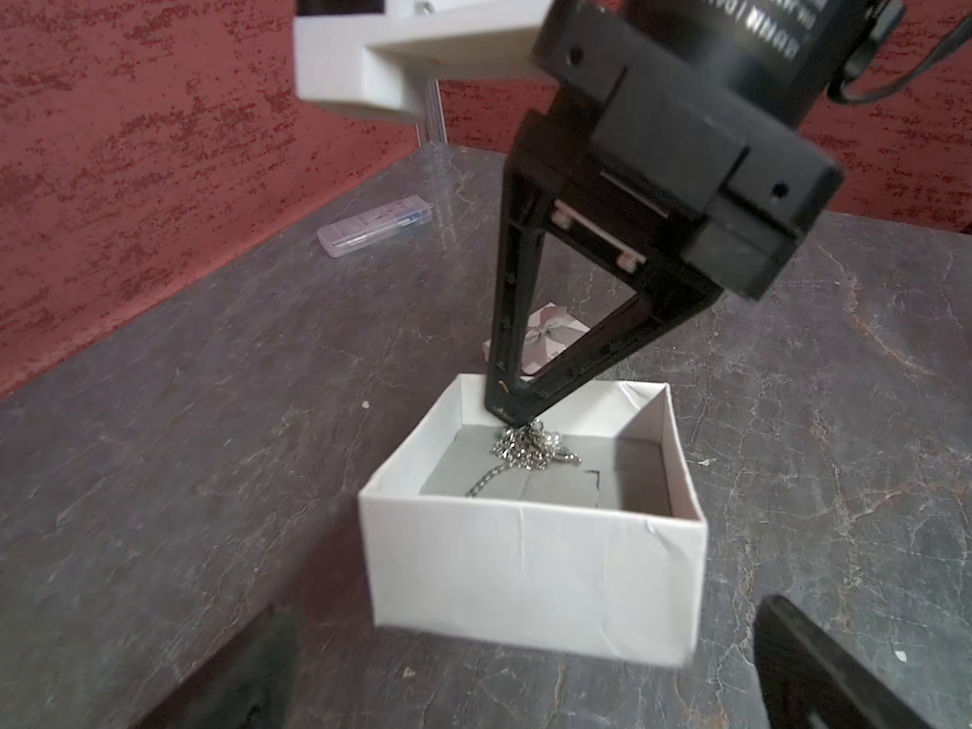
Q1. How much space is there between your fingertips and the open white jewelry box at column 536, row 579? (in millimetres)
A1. 15 millimeters

